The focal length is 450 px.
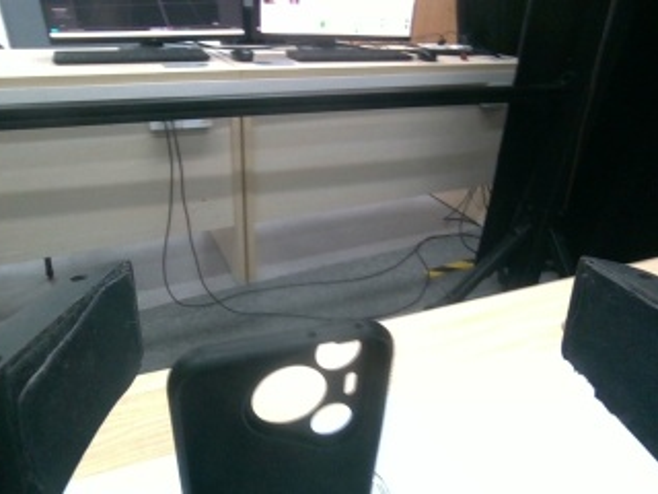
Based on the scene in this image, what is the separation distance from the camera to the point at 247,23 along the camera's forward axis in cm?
153.4

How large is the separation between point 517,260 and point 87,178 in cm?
142.2

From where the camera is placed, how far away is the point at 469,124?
5.835 ft

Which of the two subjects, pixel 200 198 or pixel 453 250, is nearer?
pixel 200 198

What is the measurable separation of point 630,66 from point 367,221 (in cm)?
118.4

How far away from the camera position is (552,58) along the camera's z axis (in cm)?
124.4

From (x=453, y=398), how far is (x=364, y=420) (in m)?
0.201

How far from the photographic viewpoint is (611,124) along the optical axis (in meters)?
1.349

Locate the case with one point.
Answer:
[282, 422]

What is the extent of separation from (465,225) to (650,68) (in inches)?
42.81

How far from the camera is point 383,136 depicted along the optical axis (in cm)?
162.3

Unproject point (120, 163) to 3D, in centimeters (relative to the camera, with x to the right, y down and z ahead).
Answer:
(-59.5, -23.7, 123.3)

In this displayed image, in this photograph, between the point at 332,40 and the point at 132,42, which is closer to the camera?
the point at 132,42

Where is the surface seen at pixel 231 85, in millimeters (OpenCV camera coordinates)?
(-271, -447, 1215)

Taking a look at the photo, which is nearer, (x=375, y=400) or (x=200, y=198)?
(x=375, y=400)

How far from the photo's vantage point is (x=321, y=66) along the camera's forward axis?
1.376 m

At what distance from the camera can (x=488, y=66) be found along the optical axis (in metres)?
1.587

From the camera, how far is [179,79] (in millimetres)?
1196
